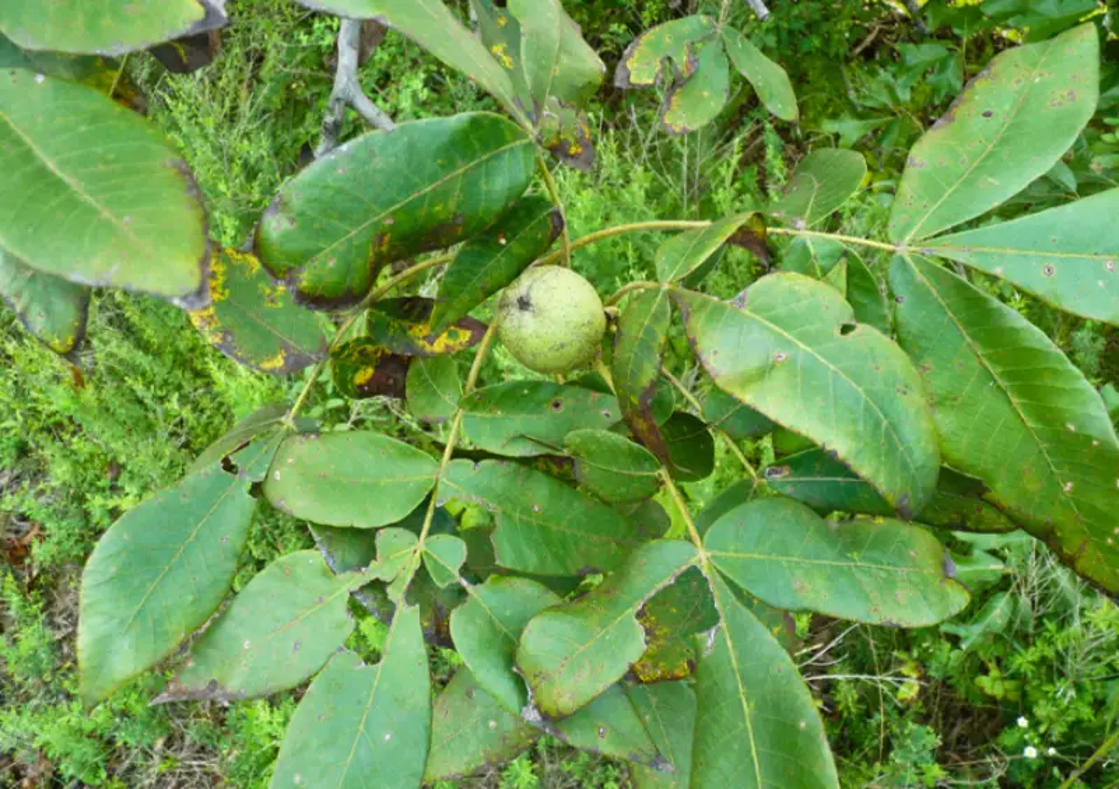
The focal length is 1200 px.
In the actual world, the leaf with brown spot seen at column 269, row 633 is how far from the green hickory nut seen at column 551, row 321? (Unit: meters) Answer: 0.163 m
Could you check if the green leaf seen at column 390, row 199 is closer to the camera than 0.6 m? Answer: Yes
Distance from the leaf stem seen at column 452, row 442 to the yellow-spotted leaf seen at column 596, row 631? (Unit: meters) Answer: 0.114 m
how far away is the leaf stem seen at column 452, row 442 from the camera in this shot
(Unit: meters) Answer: 0.500 m
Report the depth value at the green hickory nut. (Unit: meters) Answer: 0.477 m
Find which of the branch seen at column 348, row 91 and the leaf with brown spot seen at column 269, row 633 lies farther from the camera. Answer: The branch
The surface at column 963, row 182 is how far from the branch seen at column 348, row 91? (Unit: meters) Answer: 0.267 m
